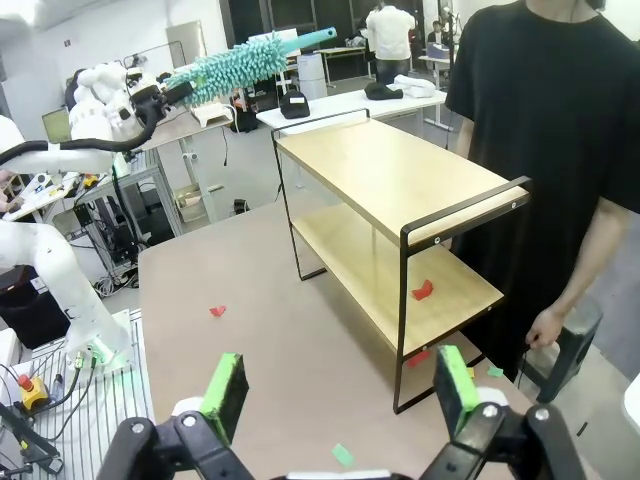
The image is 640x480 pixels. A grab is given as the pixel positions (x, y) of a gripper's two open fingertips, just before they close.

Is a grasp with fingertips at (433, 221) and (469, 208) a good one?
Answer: No

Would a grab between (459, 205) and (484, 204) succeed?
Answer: No

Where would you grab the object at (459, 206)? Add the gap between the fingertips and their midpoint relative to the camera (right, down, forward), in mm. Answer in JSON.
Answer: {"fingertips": [[444, 203], [474, 219]], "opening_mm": 45, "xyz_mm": [156, -41, 380]}

